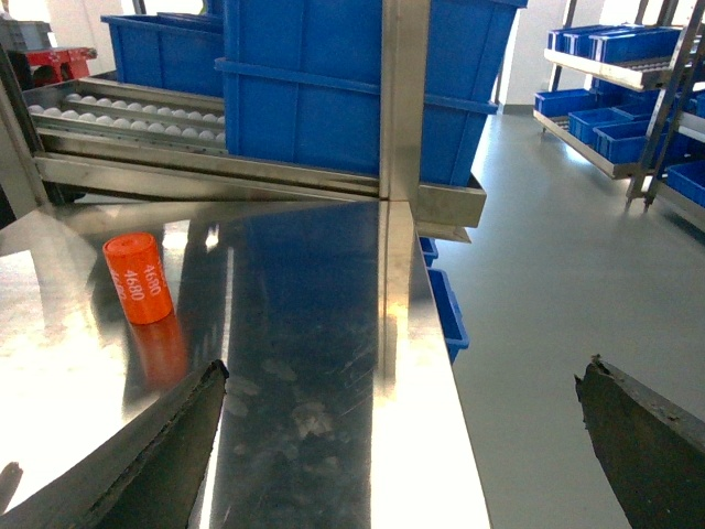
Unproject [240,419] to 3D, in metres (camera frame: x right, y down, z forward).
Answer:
(-0.095, 0.116, 0.346)

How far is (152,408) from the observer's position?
0.083 metres

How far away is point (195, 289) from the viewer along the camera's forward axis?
50.9 cm

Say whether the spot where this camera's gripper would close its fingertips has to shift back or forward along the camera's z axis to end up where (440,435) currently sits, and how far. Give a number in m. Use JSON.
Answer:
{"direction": "forward", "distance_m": 0.231}

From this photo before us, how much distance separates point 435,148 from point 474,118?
81 millimetres

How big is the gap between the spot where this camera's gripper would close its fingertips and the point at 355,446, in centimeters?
24.8

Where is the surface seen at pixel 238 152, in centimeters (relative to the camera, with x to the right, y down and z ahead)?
(-22.7, -22.3, 81.2)

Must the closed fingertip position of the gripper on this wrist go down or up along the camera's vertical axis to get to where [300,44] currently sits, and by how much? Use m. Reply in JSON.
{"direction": "up", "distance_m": 0.396}

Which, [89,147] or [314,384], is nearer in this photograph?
[314,384]

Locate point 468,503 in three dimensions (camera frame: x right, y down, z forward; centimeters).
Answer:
(7.0, 15.1, 28.5)

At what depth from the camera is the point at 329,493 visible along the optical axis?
0.292m

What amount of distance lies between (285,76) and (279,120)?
0.078 metres

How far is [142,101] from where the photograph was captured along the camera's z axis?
112.5 cm

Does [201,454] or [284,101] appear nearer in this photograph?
[201,454]

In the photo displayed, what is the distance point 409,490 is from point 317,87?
0.650 m

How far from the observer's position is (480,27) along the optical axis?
68.3 centimetres

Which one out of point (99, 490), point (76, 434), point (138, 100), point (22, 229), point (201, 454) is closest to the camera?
point (99, 490)

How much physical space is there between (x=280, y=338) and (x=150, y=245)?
0.511ft

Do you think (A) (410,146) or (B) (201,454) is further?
(A) (410,146)

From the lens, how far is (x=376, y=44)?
2.311ft

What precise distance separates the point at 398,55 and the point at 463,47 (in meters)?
0.140

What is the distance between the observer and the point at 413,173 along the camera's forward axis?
0.718 m

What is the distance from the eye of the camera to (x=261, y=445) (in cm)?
32.4

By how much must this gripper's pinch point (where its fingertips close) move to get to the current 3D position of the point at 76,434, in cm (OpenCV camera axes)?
(-22.5, 10.1, 23.0)

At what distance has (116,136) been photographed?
902 mm

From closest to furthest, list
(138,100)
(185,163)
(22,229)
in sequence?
1. (22,229)
2. (185,163)
3. (138,100)

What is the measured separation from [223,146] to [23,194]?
36.9 centimetres
